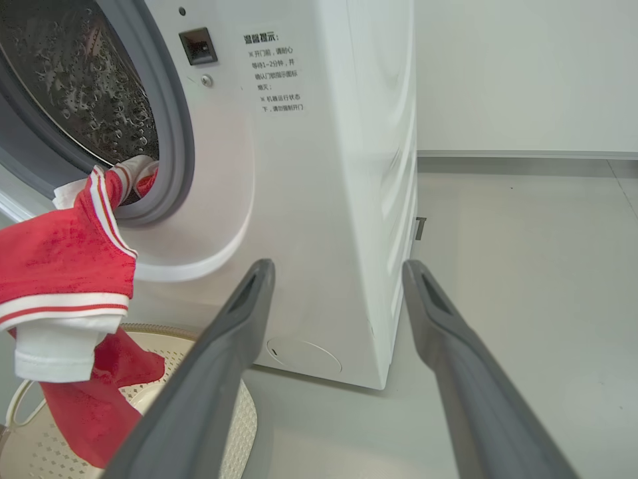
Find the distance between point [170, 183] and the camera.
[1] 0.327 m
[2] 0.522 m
[1]
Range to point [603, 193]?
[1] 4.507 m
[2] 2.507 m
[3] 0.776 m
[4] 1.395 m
[3]
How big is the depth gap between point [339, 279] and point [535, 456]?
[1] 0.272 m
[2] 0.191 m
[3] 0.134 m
[1]
